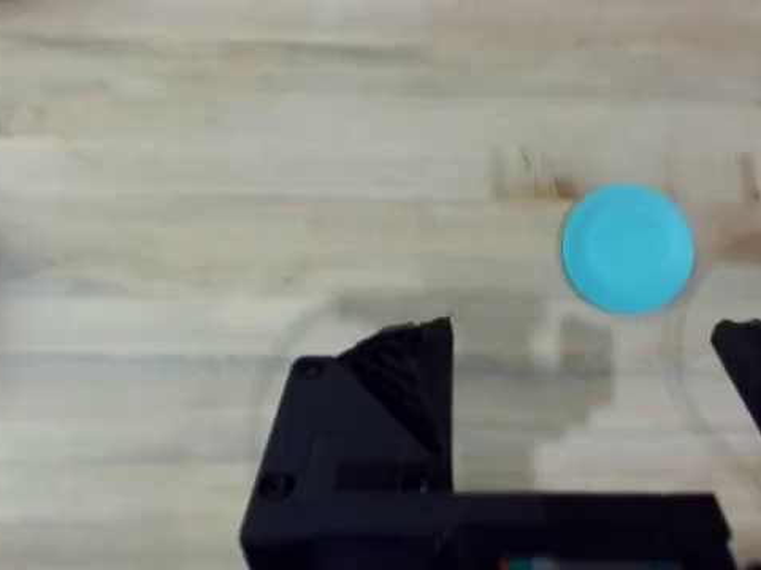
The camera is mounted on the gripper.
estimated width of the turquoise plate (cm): 11.6
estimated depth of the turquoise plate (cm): 50.1
